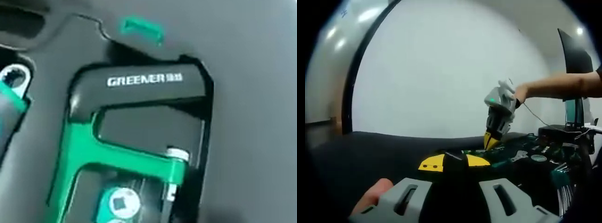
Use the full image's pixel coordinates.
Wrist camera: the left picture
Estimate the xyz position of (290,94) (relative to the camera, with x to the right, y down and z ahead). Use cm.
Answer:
(16.7, -2.5, 24.8)

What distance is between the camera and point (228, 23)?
9.52 inches

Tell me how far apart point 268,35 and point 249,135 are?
16.9 cm

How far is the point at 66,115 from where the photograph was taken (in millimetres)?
131

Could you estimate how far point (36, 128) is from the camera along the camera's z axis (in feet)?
0.400

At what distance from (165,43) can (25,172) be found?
13.3cm

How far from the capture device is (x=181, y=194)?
0.454 feet

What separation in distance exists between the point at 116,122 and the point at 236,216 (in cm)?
10.8

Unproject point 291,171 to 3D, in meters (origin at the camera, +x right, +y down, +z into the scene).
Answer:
(0.144, 0.053, 0.203)

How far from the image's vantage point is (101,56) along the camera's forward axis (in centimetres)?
15.4

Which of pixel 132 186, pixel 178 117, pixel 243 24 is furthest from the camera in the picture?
pixel 243 24

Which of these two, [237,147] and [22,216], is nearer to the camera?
[22,216]

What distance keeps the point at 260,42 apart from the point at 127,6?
0.164 m

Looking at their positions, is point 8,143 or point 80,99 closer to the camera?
point 8,143

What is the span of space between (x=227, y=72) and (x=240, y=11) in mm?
122

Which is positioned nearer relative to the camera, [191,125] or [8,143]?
[8,143]

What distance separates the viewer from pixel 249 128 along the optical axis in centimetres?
19.1

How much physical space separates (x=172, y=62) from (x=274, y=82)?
138mm

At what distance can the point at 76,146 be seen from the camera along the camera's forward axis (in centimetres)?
12.7

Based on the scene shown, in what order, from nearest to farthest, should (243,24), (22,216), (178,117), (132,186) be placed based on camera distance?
(22,216) < (132,186) < (178,117) < (243,24)

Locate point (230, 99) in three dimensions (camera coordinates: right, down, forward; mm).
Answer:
(68, -11, 191)

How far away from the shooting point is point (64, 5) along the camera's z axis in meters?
0.162

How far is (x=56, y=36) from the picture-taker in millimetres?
147
